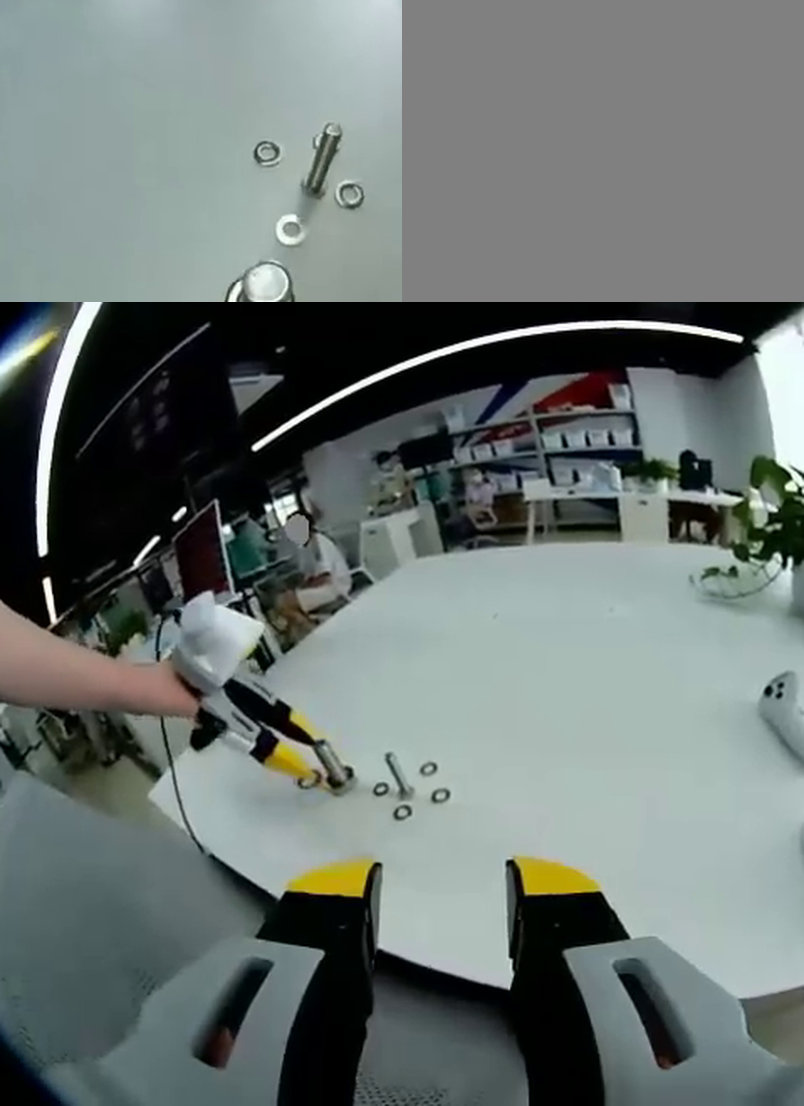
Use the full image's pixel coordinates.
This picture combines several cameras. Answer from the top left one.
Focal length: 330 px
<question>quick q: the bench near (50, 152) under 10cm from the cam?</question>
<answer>No.</answer>
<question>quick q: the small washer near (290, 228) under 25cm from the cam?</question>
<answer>Yes.</answer>
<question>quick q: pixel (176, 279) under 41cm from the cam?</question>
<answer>Yes.</answer>
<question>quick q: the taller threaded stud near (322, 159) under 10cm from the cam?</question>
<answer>No.</answer>
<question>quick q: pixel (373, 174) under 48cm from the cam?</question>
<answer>Yes.</answer>
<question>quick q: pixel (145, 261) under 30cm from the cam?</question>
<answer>Yes.</answer>
